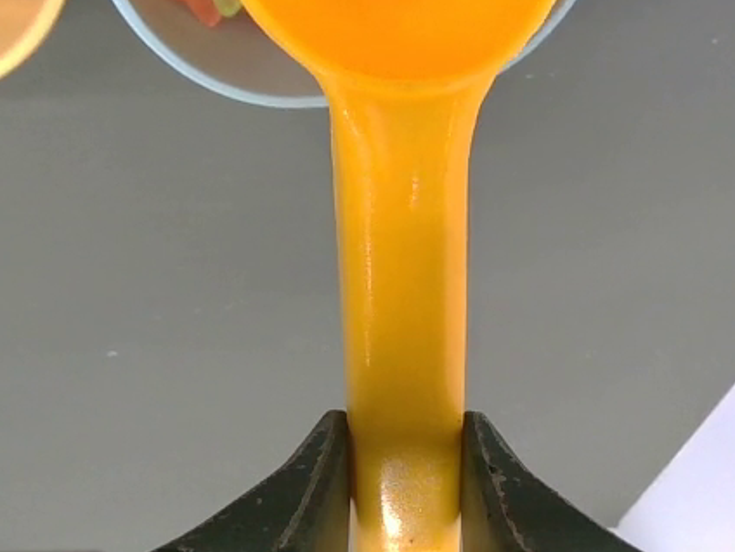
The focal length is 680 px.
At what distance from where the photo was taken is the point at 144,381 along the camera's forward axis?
0.887 feet

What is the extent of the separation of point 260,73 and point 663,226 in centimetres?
20.9

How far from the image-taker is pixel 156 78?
18.6 centimetres

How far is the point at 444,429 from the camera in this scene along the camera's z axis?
0.404 feet

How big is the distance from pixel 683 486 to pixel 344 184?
503 mm

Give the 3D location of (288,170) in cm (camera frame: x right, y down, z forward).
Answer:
(-2.4, -3.2, 21.8)

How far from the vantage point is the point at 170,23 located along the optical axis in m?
0.139

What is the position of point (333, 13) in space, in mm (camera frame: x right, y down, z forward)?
(-4, -35, 93)

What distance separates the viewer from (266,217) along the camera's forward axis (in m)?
0.229

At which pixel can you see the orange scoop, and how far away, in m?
[399,238], 0.107 m

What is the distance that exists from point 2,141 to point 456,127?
138 millimetres

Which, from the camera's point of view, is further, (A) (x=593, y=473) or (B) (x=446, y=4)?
(A) (x=593, y=473)

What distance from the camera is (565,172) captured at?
0.252 metres

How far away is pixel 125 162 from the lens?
201mm

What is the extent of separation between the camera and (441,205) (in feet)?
0.350

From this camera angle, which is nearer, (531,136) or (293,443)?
(531,136)

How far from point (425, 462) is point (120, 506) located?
0.256 metres

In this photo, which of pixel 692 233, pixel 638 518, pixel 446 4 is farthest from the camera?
pixel 638 518
